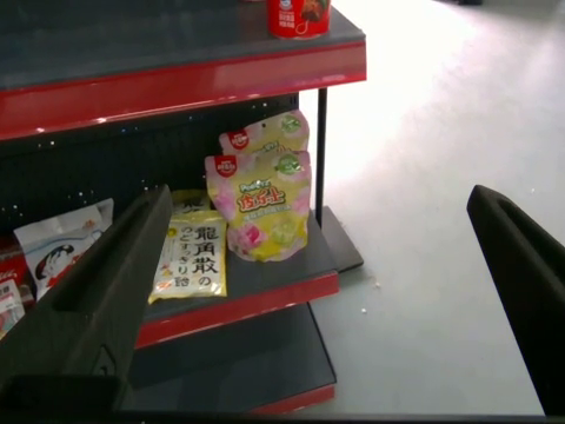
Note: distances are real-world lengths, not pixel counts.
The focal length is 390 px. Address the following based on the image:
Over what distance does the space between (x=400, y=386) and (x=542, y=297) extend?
1.170m

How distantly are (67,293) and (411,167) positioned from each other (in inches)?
69.97

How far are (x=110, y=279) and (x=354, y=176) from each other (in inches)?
65.35

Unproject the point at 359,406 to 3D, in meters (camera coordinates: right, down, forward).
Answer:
(0.215, 0.543, 1.069)

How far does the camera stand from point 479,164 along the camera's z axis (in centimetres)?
175.0

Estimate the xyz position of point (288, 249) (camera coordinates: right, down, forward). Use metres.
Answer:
(0.014, 0.076, 0.798)

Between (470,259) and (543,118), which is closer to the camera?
(470,259)

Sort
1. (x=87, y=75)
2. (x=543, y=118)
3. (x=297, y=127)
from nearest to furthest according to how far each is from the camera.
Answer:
1. (x=87, y=75)
2. (x=297, y=127)
3. (x=543, y=118)

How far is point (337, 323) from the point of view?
1247 mm

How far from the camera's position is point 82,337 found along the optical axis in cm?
7.4

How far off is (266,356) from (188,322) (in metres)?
0.456

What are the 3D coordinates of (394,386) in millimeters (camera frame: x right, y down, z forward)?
(328, 510, 1116)

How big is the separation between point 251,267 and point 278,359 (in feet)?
1.454

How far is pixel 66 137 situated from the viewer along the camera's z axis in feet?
2.380

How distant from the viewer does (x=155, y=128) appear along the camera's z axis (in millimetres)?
769

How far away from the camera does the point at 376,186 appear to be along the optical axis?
1.653 meters

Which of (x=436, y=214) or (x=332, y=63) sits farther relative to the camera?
(x=436, y=214)

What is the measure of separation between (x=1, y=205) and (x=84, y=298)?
845 millimetres

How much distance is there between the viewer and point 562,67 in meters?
2.267

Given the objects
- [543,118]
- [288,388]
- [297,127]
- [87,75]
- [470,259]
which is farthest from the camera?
[543,118]

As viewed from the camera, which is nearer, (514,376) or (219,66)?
(219,66)

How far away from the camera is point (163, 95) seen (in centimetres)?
37.5

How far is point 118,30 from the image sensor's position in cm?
43.6
